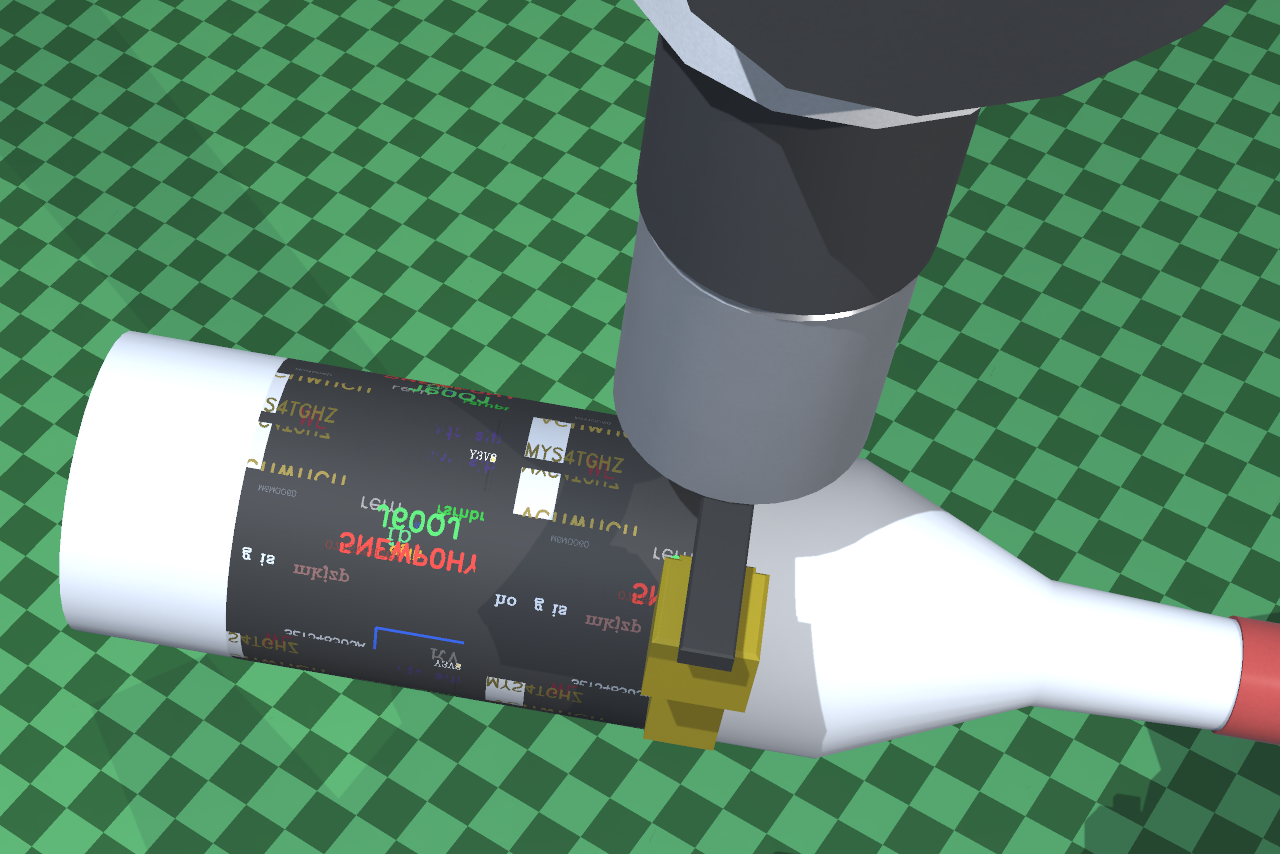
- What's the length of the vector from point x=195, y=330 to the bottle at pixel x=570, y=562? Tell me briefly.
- I get 5.7 feet.
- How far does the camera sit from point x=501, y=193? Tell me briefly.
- Close to 7.5 feet.
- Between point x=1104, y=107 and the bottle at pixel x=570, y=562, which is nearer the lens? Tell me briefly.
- Looks like the bottle at pixel x=570, y=562.
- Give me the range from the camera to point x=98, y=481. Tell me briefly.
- 1.7 feet, roughly.
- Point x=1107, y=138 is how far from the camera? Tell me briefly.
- Roughly 7.5 feet.
